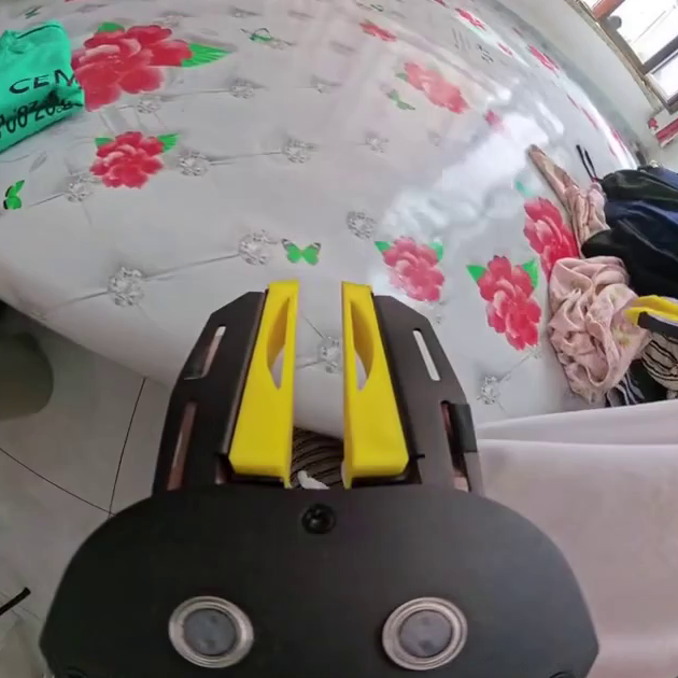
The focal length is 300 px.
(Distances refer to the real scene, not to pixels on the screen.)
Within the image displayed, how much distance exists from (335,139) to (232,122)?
13.8 cm

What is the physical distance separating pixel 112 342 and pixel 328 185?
29.2 centimetres

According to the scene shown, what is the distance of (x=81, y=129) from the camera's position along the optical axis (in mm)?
217

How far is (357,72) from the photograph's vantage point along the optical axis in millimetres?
386

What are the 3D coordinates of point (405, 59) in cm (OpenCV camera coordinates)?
(15.0, -57.4, 44.5)

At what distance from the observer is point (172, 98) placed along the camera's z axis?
265 mm

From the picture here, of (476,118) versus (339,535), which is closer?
(339,535)

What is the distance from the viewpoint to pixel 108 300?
224 millimetres

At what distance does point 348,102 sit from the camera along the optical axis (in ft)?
1.195

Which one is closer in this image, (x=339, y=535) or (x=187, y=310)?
(x=339, y=535)

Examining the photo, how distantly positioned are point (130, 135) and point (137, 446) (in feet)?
3.372

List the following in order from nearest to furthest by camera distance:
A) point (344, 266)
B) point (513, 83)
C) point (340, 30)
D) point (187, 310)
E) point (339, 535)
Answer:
point (339, 535) < point (187, 310) < point (344, 266) < point (340, 30) < point (513, 83)

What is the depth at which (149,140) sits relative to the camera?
252mm

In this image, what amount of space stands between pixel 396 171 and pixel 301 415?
0.335 metres

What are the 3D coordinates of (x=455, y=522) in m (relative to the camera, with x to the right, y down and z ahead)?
(0.023, 0.037, 0.053)

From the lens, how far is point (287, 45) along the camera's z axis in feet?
1.124

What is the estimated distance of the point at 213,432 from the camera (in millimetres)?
70

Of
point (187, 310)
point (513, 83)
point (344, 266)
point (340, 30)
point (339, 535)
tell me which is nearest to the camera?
point (339, 535)

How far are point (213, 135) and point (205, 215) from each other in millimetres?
118

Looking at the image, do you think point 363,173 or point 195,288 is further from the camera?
point 363,173

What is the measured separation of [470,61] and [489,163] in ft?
1.497

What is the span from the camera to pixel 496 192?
44.7 cm

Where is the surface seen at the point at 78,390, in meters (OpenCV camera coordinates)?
(-0.941, 0.233, 0.852)
